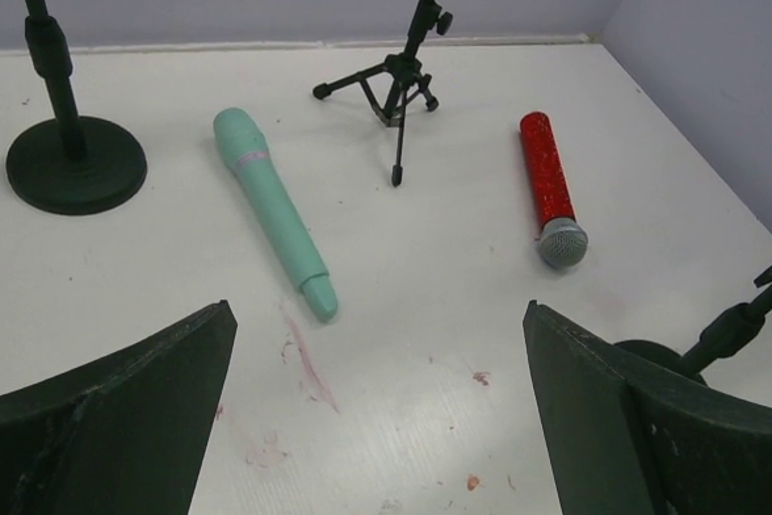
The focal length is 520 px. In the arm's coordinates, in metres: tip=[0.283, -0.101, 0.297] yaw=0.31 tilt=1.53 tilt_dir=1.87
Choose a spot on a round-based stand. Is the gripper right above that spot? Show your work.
Round-based stand: at (57, 184)
Where the gripper would land: (278, 512)
Error right in the image: about -0.224 m
Error up in the image: about 0.237 m
Image right, in the arm's axes = (cos(yaw), sin(yaw)) = (cos(0.31), sin(0.31)) = (0.952, 0.305)
Image up, in the arm's axes = (-sin(yaw), cos(yaw)) = (-0.305, 0.952)
Move = error right * image right + error up * image up = -0.224 * (0.952, 0.305) + 0.237 * (-0.305, 0.952) = (-0.286, 0.157) m
Goal = tip + move = (0.283, -0.101) + (-0.286, 0.157) = (-0.003, 0.056) m
Distance to move = sqrt((-0.286)^2 + 0.157^2) = 0.326 m
Lined up (within 0.02 m)? 0.326 >= 0.02, so no
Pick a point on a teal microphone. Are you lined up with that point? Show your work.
Teal microphone: at (240, 141)
Where the gripper would land: (278, 512)
Error right in the image: about -0.084 m
Error up in the image: about 0.308 m
Image right, in the arm's axes = (cos(yaw), sin(yaw)) = (cos(0.31), sin(0.31)) = (0.952, 0.305)
Image up, in the arm's axes = (-sin(yaw), cos(yaw)) = (-0.305, 0.952)
Move = error right * image right + error up * image up = -0.084 * (0.952, 0.305) + 0.308 * (-0.305, 0.952) = (-0.174, 0.268) m
Goal = tip + move = (0.283, -0.101) + (-0.174, 0.268) = (0.109, 0.167) m
Distance to move = sqrt((-0.174)^2 + 0.268^2) = 0.320 m
Lined up (within 0.02 m)? 0.320 >= 0.02, so no
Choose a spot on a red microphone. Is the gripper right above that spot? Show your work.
Red microphone: at (563, 243)
Where the gripper would land: (278, 512)
Error right in the image: about 0.257 m
Error up in the image: about 0.265 m
Image right, in the arm's axes = (cos(yaw), sin(yaw)) = (cos(0.31), sin(0.31)) = (0.952, 0.305)
Image up, in the arm's axes = (-sin(yaw), cos(yaw)) = (-0.305, 0.952)
Move = error right * image right + error up * image up = 0.257 * (0.952, 0.305) + 0.265 * (-0.305, 0.952) = (0.164, 0.331) m
Goal = tip + move = (0.283, -0.101) + (0.164, 0.331) = (0.447, 0.230) m
Distance to move = sqrt(0.164^2 + 0.331^2) = 0.369 m
Lined up (within 0.02 m)? 0.369 >= 0.02, so no
